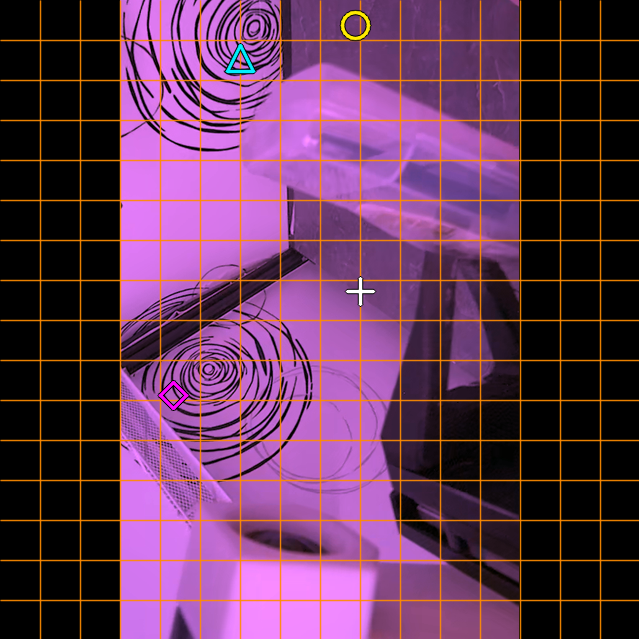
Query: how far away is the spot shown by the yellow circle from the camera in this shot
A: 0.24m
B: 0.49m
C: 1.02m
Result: B
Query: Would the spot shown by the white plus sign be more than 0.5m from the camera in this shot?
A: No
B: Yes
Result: B
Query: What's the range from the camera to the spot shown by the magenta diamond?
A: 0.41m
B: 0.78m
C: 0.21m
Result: B
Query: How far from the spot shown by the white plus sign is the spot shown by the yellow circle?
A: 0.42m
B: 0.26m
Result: A
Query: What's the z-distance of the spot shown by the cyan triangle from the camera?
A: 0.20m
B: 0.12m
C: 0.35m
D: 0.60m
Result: D
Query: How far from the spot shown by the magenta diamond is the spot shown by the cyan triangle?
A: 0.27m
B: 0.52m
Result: B
